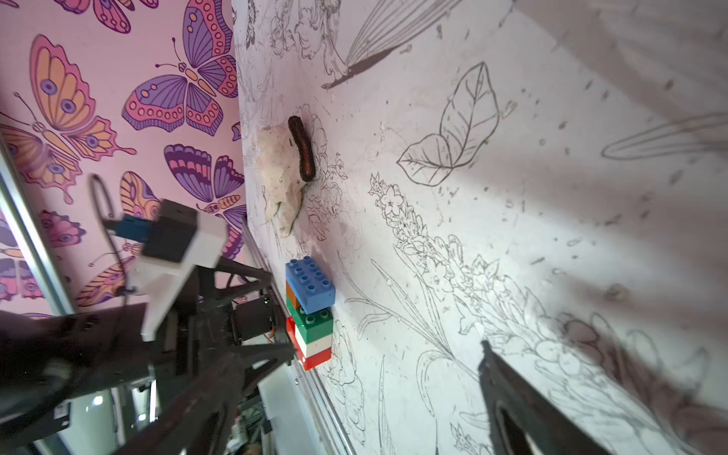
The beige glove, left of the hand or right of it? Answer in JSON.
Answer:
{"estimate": "left"}
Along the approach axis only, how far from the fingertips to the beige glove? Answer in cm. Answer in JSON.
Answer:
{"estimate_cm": 25.2}
